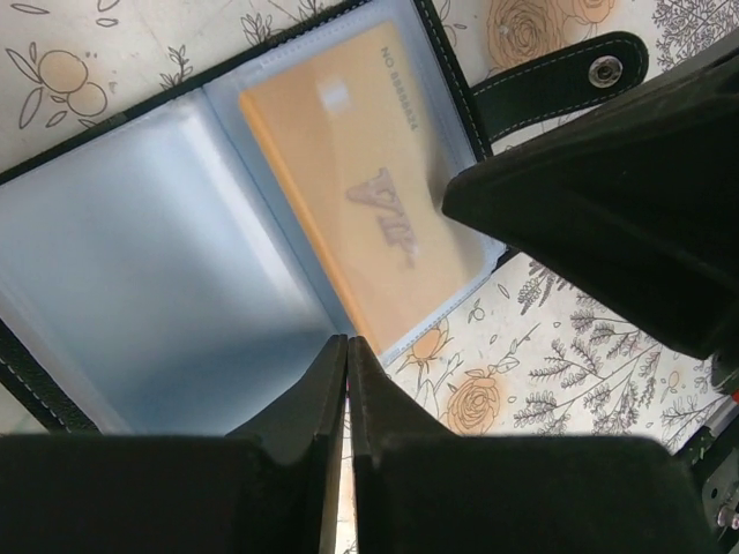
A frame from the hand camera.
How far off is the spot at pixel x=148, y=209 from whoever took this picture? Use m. 0.122 metres
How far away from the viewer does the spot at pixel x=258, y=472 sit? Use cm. 3.3 centimetres
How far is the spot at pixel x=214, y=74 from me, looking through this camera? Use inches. 5.2 inches
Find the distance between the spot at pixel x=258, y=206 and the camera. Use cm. 13.6 centimetres
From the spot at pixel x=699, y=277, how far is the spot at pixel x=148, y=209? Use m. 0.137 metres
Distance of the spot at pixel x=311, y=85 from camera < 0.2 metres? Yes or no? Yes
